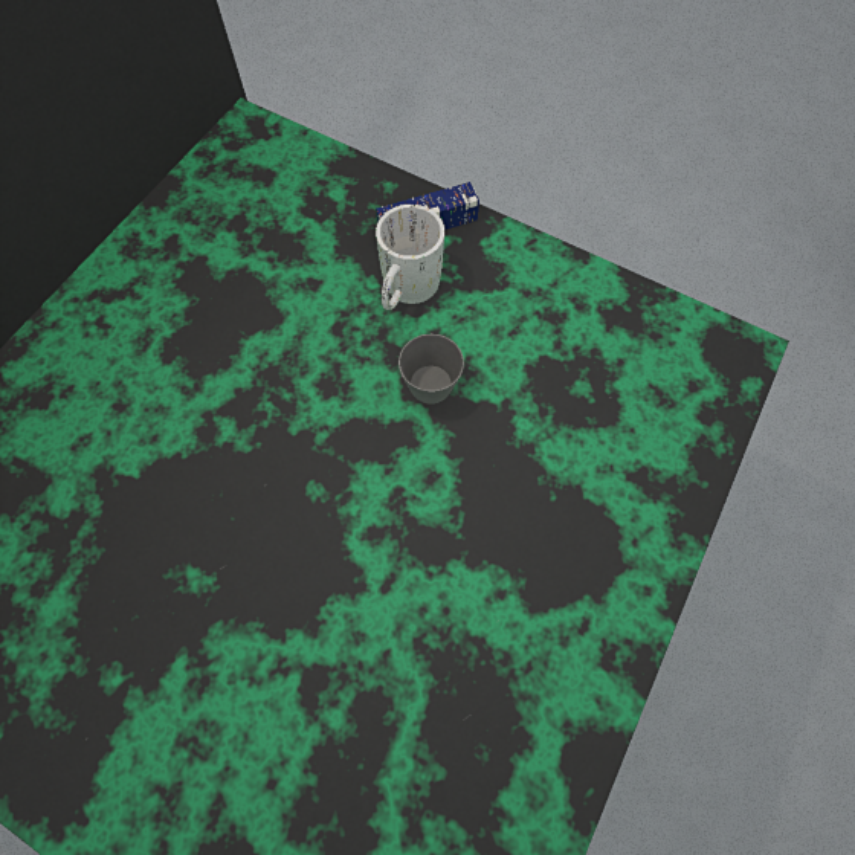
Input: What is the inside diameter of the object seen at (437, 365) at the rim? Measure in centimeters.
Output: 7.4
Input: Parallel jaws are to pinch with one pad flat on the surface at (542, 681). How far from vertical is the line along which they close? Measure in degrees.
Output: 0
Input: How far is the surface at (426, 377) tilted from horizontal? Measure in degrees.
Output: 0
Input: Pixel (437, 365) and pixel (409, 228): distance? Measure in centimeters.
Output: 18.5
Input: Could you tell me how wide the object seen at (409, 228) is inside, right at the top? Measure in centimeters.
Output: 7.4
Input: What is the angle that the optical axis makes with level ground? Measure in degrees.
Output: 68
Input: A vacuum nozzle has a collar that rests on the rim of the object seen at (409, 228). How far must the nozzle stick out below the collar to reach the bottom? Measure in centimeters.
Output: 9.4
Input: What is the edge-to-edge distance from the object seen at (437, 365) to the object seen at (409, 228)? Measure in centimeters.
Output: 6.3
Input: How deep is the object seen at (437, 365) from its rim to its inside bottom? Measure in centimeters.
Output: 5.8
